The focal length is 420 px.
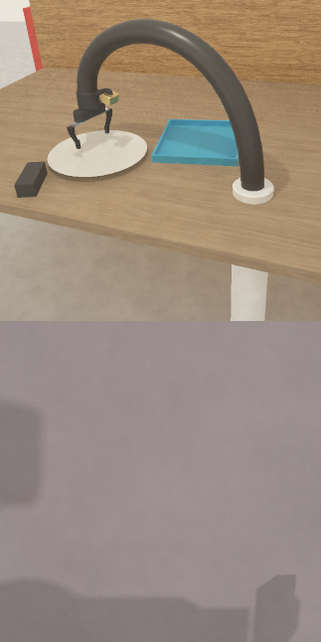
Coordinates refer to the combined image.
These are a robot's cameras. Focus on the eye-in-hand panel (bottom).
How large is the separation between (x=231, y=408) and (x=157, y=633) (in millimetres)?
95

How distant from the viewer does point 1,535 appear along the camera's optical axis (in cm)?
15.7

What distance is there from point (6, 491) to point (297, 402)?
0.364 ft

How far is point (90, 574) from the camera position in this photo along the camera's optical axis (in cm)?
16.4

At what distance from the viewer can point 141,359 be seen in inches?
5.67

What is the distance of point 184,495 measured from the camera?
0.156 meters

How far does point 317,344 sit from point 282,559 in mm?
82

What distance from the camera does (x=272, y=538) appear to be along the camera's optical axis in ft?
0.530

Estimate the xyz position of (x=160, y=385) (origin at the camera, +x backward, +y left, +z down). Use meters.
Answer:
(-0.146, 0.000, -0.034)

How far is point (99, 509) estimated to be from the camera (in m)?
0.157

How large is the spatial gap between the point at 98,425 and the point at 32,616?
79mm

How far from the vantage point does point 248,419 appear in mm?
150

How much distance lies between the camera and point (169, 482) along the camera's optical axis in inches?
6.11

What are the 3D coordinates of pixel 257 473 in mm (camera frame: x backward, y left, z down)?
(-155, -37, -3)
